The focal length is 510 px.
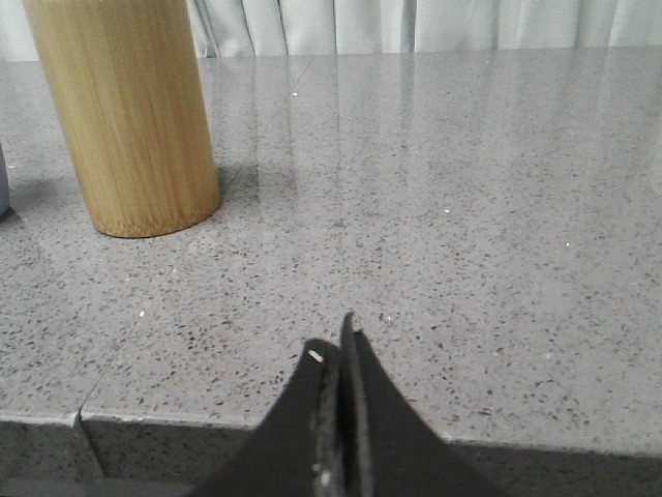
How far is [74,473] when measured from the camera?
199 mm

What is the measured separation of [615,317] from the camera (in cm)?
22.2

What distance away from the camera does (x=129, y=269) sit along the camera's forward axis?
0.274 meters

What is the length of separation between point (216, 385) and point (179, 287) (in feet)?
0.243

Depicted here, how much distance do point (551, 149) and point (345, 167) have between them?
0.518ft

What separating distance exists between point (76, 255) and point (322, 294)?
14.7 cm

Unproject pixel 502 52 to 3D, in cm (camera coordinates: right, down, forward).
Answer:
(23.5, -24.7, 69.0)

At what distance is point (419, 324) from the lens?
224 mm

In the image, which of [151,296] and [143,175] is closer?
[151,296]

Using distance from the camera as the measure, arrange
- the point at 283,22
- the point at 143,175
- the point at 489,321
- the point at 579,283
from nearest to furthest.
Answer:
the point at 489,321 < the point at 579,283 < the point at 143,175 < the point at 283,22

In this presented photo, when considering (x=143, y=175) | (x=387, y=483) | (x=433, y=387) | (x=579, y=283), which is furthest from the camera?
(x=143, y=175)

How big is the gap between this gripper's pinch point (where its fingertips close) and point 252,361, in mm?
101

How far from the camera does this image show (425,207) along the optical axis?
0.319 meters

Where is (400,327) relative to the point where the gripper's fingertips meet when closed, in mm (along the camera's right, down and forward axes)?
(29, 8, 107)

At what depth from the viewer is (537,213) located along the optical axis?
1.001ft

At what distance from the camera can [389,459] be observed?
69 millimetres

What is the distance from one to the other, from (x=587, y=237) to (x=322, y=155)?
0.202 metres

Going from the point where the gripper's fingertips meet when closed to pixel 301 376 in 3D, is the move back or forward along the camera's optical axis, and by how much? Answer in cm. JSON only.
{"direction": "back", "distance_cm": 2.3}

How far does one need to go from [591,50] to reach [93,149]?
2.126 feet

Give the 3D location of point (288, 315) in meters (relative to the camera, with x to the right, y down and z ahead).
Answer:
(-0.018, 0.036, 0.234)

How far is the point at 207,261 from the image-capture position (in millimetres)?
278

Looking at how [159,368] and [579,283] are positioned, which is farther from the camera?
[579,283]

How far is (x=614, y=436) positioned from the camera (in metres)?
0.171

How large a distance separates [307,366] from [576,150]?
35.7cm

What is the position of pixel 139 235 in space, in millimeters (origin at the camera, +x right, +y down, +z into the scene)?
(-111, -1, 301)

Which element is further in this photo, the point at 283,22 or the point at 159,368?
the point at 283,22

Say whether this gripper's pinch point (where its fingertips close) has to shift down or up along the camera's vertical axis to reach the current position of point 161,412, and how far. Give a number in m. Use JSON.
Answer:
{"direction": "down", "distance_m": 0.033}
